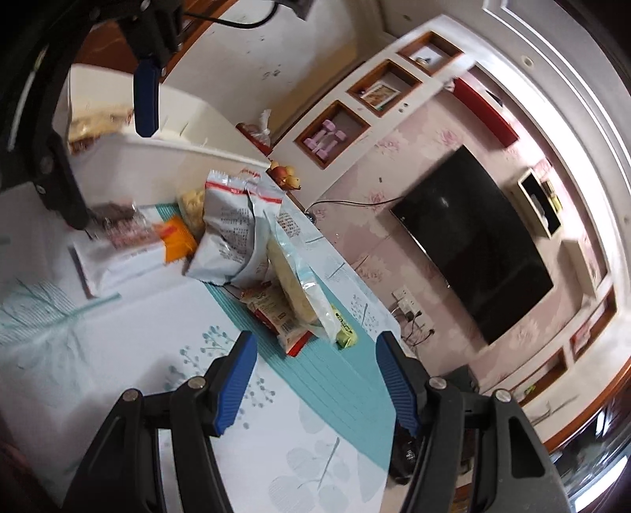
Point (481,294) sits 3.9 ft from the camera.
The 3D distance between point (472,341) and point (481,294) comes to 1.1 ft.
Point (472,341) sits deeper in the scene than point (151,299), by 3.7 ft.
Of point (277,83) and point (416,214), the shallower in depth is point (416,214).
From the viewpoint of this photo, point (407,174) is 4.2 ft away.
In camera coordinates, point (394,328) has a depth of 1.8 ft.
